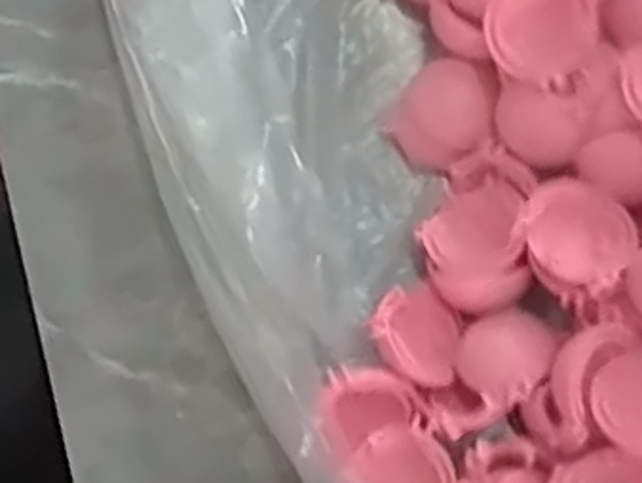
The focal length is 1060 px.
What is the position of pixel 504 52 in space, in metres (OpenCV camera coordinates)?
(0.050, -0.052, 0.288)

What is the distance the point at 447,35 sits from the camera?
30.7 centimetres

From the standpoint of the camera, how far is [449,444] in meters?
0.286

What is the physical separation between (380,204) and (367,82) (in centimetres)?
3.9

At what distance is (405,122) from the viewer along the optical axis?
1.028 feet

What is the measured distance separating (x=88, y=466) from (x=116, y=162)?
9.1 cm

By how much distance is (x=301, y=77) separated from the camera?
32.7 cm

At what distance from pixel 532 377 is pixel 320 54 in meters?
0.119

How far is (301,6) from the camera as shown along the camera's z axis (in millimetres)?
330

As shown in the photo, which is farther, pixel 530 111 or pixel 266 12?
pixel 266 12

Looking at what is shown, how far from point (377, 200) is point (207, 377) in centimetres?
7.3

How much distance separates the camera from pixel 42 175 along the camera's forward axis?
328mm

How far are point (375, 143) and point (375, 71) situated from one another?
0.023m

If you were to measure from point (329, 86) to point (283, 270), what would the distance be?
0.064 metres

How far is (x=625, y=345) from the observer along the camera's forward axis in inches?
10.94

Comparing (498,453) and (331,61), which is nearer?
(498,453)

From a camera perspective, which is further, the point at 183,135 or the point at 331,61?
the point at 331,61

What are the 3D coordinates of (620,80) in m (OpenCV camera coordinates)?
(0.079, -0.042, 0.276)

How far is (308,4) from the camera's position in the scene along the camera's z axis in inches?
13.00

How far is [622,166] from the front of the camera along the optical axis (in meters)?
0.282

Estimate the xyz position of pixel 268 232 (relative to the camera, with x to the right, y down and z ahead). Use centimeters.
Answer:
(-1.5, -0.2, 30.1)
